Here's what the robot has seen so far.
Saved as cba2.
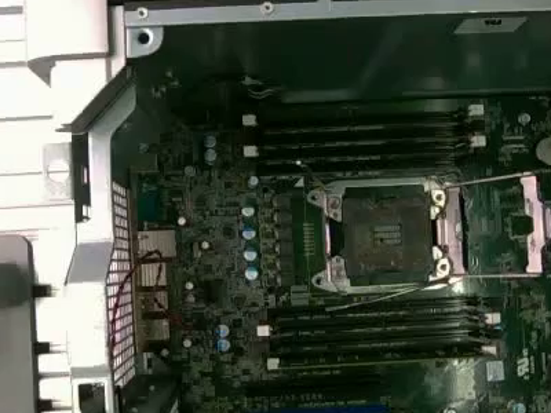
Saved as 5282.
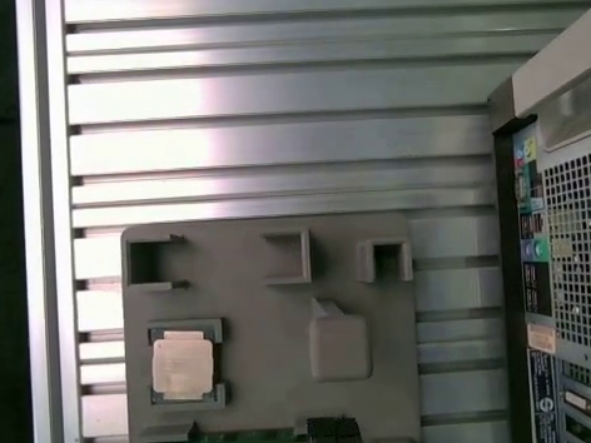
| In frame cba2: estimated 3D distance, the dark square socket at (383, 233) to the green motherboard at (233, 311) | 11.2 cm |
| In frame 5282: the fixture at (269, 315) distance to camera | 37.1 cm |
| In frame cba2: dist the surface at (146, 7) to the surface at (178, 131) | 15.1 cm |
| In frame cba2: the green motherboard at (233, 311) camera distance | 35.6 cm |
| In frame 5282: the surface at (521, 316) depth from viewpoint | 36.0 cm |
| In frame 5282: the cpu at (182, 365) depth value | 35.2 cm |
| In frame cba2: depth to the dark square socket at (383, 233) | 36.4 cm |
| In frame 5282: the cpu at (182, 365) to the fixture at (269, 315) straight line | 7.2 cm |
